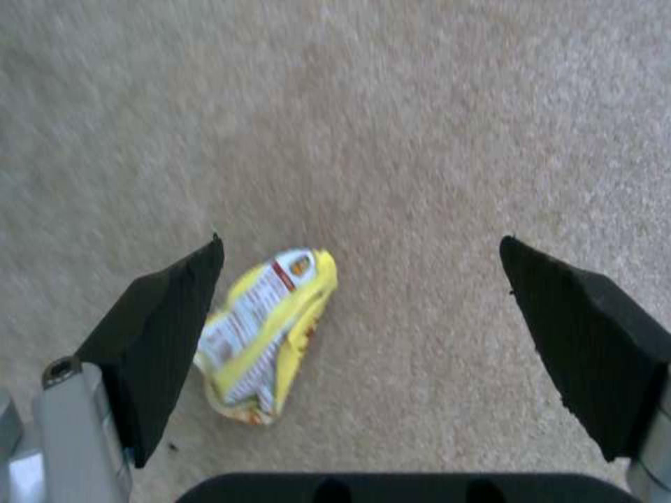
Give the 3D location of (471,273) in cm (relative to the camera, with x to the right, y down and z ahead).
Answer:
(9.4, 1.2, 24.4)

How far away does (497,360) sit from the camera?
237 millimetres

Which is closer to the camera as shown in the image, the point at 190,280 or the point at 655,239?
the point at 190,280

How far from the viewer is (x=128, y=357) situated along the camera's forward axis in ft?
0.234

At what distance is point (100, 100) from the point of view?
0.236 m

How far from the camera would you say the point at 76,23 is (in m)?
0.242

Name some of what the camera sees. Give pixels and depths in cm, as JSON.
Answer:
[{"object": "packet", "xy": [269, 336], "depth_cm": 21.4}]

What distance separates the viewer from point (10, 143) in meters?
0.227

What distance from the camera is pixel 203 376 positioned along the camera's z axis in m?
0.210

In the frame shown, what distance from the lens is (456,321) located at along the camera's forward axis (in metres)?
0.238

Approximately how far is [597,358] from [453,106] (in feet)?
0.670

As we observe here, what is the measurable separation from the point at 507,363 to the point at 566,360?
0.520 ft

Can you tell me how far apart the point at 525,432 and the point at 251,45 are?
0.284 m

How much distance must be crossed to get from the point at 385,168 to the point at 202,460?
19.1cm

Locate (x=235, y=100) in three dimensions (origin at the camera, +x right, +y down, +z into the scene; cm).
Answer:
(-7.5, -8.1, 24.5)

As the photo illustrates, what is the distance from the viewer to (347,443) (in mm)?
222

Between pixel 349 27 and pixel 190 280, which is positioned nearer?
pixel 190 280

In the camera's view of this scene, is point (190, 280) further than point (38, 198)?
No
